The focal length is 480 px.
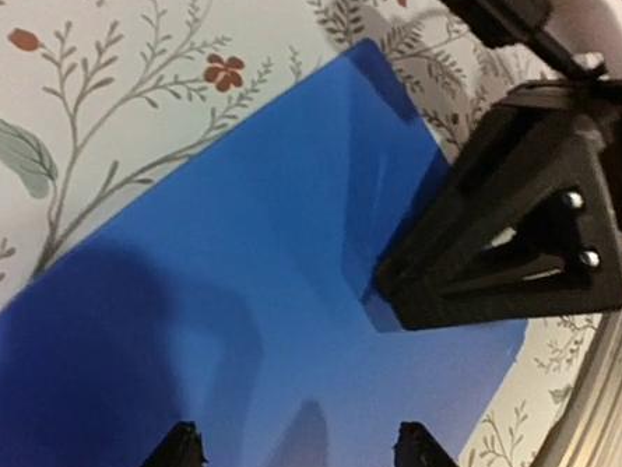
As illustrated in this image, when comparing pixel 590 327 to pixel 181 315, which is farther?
pixel 590 327

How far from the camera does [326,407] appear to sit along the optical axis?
0.148 metres

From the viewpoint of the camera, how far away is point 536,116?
0.144 meters

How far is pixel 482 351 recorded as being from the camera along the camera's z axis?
0.196m

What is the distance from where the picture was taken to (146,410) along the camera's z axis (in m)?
0.117

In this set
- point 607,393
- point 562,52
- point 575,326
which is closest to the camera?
point 562,52

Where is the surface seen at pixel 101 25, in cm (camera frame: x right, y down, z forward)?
(-6.1, -6.0, 12.0)

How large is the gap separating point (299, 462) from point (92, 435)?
0.214ft

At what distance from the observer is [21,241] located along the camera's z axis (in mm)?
105

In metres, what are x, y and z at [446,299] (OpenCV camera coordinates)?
(0.042, 0.021, 0.142)

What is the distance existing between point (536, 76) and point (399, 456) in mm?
245

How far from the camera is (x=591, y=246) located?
12.5cm

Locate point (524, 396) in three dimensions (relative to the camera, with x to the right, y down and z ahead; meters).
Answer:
(0.109, 0.084, 0.218)

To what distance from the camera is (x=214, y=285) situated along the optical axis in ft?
0.433

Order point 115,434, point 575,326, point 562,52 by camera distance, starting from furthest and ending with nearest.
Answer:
point 575,326, point 562,52, point 115,434

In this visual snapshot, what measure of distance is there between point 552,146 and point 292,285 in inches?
3.42

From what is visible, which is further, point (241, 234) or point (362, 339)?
point (362, 339)

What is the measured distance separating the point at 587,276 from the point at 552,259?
30 millimetres

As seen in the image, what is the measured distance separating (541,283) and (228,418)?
104 mm

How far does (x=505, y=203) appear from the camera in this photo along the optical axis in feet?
0.410

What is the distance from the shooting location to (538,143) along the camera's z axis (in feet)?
0.410

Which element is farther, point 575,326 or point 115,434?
point 575,326
